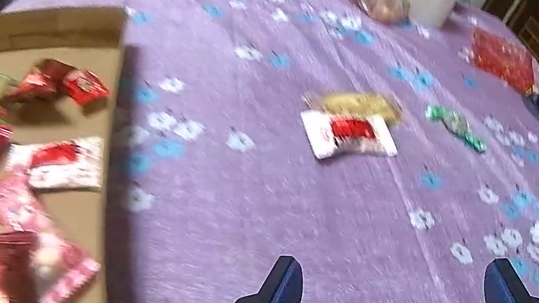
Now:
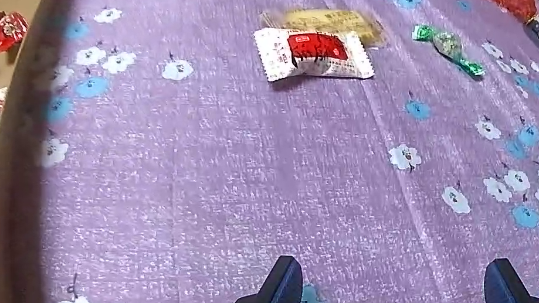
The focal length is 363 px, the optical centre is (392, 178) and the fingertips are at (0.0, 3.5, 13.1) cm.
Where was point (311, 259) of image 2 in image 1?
[353, 294]
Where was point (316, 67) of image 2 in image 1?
[352, 146]
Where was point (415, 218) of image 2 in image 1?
[430, 266]
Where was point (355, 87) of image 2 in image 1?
[382, 162]
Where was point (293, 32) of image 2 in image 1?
[332, 116]
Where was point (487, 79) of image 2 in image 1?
[488, 153]
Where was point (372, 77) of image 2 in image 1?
[395, 154]
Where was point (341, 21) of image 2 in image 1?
[369, 104]
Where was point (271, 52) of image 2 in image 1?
[317, 133]
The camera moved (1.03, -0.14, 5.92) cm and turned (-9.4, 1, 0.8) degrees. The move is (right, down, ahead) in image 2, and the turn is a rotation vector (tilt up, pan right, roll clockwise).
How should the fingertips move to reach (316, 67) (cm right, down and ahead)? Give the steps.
Match in image 1: (352, 146)
Lens distortion: too large to triangulate
Estimated depth ≈ 21.5 cm
Right of the camera ≈ -4.7 cm
Down from the camera ≈ -7.0 cm
Offset = (right, down, depth) - fingertips = (-4.7, -7.0, 21.5) - (0.0, 3.5, 13.1) = (-4.7, -10.5, 8.4) cm
Would closing now pinch that exact spot? no
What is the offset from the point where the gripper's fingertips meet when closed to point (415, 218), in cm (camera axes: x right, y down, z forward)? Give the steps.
Match in image 1: (430, 266)
Lens distortion: too large to triangulate
Estimated depth ≈ 19.4 cm
Right of the camera = (x - centre x) * depth / focal length = (415 - 392) * 19.4 / 363 = 1.2 cm
Down from the camera = (y - centre y) * depth / focal length = (218 - 178) * 19.4 / 363 = 2.1 cm
Offset = (right, down, depth) - fingertips = (1.2, 2.1, 19.4) - (0.0, 3.5, 13.1) = (1.2, -1.4, 6.3) cm
Would closing now pinch that exact spot? no
